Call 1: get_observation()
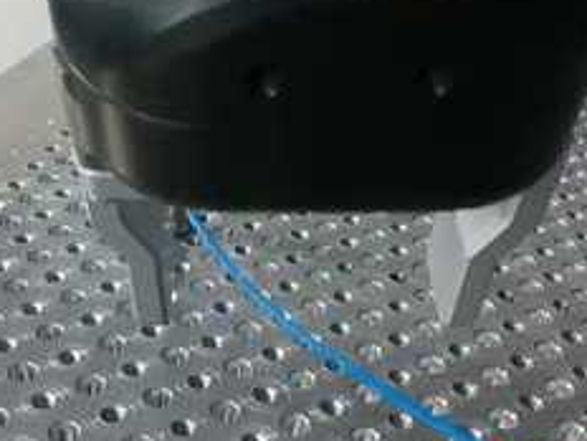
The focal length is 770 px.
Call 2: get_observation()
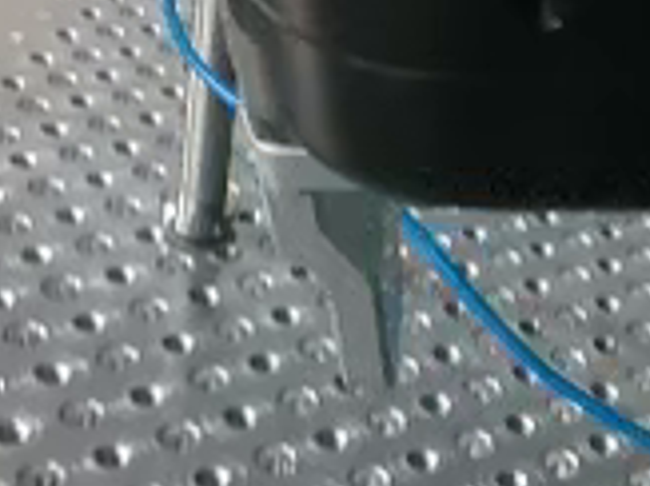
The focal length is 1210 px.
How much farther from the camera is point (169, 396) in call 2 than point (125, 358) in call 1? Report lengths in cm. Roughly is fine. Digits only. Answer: 4
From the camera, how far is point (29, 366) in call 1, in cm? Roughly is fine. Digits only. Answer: 22
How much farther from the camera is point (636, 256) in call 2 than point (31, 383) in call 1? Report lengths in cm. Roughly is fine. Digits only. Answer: 13
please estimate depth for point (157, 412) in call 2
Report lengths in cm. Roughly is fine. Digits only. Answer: 26
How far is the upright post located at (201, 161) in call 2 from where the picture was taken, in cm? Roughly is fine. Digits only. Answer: 31
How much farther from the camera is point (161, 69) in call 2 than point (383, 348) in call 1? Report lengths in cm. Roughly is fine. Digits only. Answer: 15
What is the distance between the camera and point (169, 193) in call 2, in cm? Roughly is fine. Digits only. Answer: 34
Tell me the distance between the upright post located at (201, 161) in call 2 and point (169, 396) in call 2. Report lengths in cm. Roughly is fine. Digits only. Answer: 7
